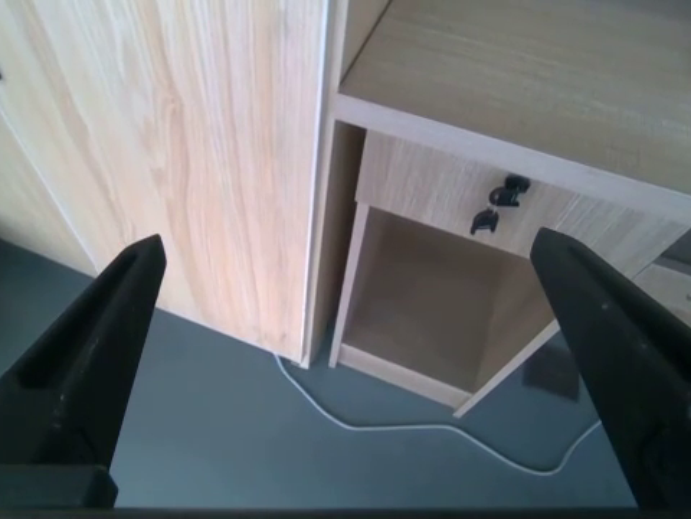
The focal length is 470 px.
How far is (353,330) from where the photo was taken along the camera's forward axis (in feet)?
2.826

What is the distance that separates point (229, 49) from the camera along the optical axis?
368 millimetres

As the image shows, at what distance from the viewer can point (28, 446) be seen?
6.4 cm

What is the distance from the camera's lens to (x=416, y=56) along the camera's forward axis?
0.422 m

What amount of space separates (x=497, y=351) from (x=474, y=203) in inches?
16.35

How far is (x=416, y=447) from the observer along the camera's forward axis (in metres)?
0.891

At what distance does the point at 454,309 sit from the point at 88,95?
27.81 inches

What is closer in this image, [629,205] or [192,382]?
[629,205]

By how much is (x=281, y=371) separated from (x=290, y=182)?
1.858 ft

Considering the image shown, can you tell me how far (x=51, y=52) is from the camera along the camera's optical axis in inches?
16.70

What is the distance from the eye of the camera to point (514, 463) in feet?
2.952

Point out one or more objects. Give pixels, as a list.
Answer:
- thin white cable (419, 427)

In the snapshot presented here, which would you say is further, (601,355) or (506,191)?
(506,191)

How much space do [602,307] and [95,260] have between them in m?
0.832

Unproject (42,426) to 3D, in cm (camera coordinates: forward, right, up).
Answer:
(6.7, -4.7, -2.6)

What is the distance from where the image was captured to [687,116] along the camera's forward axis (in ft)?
1.350

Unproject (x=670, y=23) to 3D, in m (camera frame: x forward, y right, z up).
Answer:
(0.499, 0.324, 0.236)

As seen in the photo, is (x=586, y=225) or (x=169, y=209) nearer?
(x=586, y=225)
